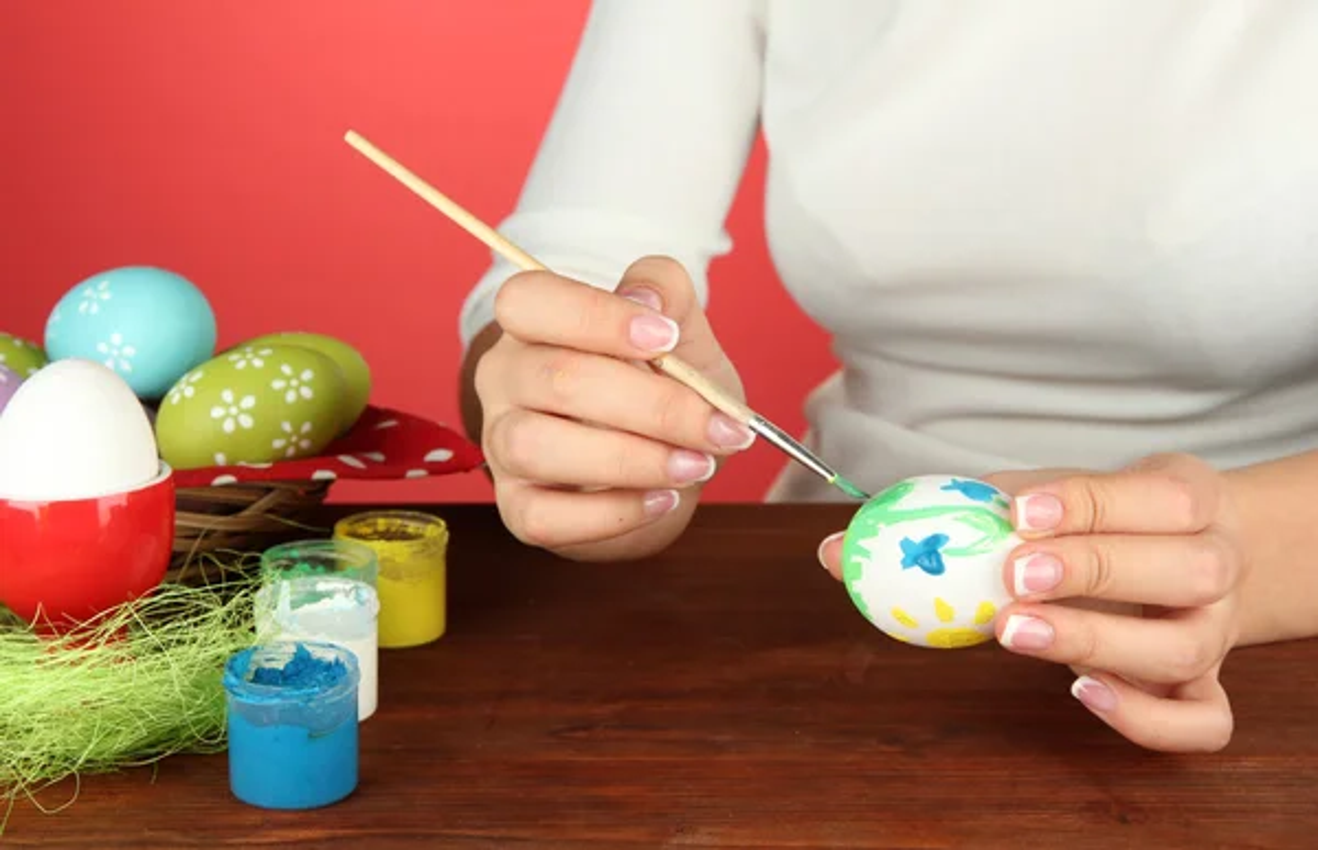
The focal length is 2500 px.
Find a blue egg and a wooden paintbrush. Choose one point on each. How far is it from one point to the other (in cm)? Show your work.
Blue egg: pixel (135, 326), depth ≈ 83.5 cm
Wooden paintbrush: pixel (662, 363), depth ≈ 70.7 cm
Gap in the image plane ≈ 17.6 cm
Depth gap = 83.5 - 70.7 = 12.8 cm
Straight-line distance = sqrt(gap in the image plane^2 + depth gap^2) = sqrt(17.6^2 + 12.8^2) = 21.8 cm
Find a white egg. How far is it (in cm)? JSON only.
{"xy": [932, 561], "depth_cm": 65.9}
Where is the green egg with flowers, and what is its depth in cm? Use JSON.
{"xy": [251, 407], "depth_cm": 77.3}
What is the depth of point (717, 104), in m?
0.90
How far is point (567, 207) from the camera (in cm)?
87.5
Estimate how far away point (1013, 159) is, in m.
0.84
